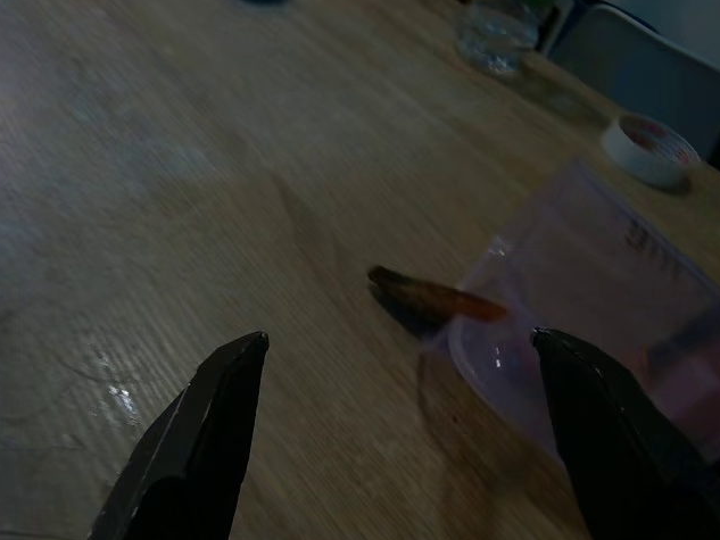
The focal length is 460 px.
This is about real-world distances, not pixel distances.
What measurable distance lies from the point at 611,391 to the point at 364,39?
43.7 centimetres

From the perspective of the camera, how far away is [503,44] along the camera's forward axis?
45.2 centimetres

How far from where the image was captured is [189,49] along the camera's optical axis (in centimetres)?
33.9

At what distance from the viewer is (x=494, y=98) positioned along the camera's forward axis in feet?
1.409

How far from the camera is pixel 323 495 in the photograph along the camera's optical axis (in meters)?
0.161

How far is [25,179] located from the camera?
0.217 m

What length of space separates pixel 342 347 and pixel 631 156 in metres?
0.345

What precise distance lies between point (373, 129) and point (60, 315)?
23.3 cm

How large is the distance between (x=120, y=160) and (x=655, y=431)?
0.841ft

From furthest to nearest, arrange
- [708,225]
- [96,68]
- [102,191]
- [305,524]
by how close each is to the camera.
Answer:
[708,225] > [96,68] > [102,191] > [305,524]

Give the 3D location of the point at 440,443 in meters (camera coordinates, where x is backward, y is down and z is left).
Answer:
(-0.187, 0.070, -0.033)

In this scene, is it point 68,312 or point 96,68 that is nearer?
point 68,312

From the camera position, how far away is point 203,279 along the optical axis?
0.678 feet

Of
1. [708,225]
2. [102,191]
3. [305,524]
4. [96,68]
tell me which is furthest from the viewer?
[708,225]

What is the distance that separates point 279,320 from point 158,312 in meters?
0.050

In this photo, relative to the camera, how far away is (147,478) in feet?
0.211

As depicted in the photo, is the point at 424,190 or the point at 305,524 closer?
the point at 305,524

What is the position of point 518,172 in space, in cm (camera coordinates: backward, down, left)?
(-34.8, -7.5, -12.0)

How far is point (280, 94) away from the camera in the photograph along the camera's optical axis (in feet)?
1.084

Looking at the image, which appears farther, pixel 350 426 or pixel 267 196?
pixel 267 196

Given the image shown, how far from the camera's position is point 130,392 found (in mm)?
169

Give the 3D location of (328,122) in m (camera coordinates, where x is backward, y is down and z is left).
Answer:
(-0.323, -0.105, 0.023)

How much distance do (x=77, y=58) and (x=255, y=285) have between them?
212 millimetres
